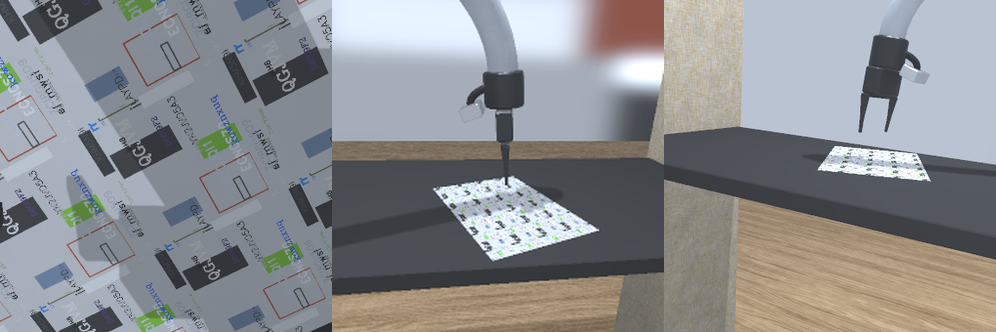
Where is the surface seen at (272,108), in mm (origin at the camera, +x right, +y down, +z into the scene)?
(34, -19, 188)

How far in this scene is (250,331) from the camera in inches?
8.82

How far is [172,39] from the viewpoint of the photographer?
17.7 cm

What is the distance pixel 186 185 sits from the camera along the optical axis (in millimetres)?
197

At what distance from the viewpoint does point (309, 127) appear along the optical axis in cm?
19.2

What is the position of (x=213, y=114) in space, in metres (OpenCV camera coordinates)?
(0.015, -0.016, 0.188)

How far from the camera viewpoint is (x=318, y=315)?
0.732ft

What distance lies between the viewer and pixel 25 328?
21.6 centimetres

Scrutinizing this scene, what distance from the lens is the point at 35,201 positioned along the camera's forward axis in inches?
7.70

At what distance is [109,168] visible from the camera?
193 mm

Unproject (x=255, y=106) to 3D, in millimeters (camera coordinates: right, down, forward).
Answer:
(29, -19, 188)

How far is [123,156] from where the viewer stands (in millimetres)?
191
